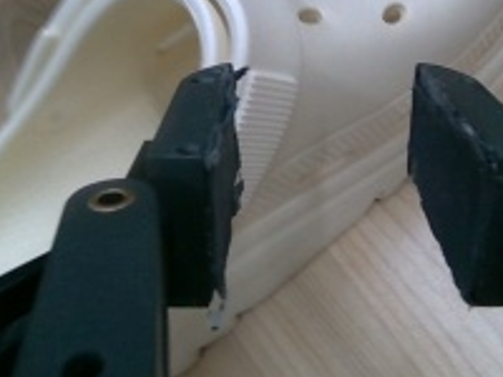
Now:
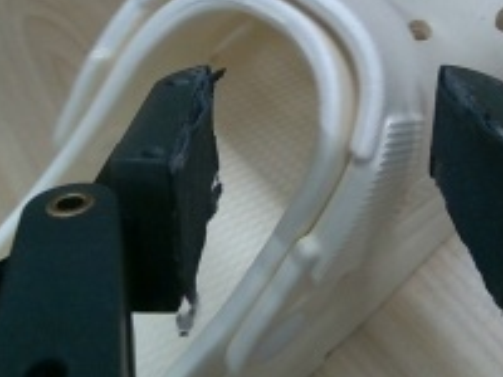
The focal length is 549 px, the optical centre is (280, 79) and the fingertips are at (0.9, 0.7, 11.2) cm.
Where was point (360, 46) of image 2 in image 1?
[235, 19]
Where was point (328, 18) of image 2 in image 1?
out of view
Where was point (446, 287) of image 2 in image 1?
[351, 264]
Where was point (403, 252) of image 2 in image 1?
[303, 229]
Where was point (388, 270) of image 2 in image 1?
[295, 241]
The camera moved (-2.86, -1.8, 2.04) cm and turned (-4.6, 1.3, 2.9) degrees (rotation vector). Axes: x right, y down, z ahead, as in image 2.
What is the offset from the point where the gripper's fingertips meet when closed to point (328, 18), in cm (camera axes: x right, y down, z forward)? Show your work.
Same point in image 1: out of view, so can't triangulate
Depth ~ 11.7 cm
Right of the camera = (x - centre x) * depth / focal length = (328 - 280) * 11.7 / 549 = 1.0 cm
Down from the camera = (y - centre y) * depth / focal length = (18 - 79) * 11.7 / 549 = -1.3 cm
From the fingertips = (right, down, depth) - fingertips = (1.0, -1.3, 11.7) - (0.9, 0.7, 11.2) = (0.1, -2.0, 0.5) cm
If I closed now, would that point be between the fingertips? maybe
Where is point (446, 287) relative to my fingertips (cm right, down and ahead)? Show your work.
Same point in image 1: (351, 264)
Lens distortion: small
Without the rotation = (351, 264) rotated by (4.6, -1.3, -2.9) degrees = (345, 212)
Parallax in x = 345 - 446 = -101 px
Pixels from centre = 345 - 280 = 65 px
Depth = (focal length * move right - pixels from centre * move ahead) / parallax = (549 * (-2.86) - 65 * 2.04) / (-101) = (-1570.14 - 132.6) / (-101) = -1702.74 / (-101) = 16.9 cm
Right of the camera = (x - centre x) * depth / focal length = (446 - 280) * 16.9 / 549 = 5.1 cm
Down from the camera = (y - centre y) * depth / focal length = (287 - 79) * 16.9 / 549 = 6.4 cm
From the fingertips = (right, down, depth) - fingertips = (5.1, 6.4, 16.9) - (0.9, 0.7, 11.2) = (4.2, 5.7, 5.7) cm
If I closed now, would that point be between the fingertips? no
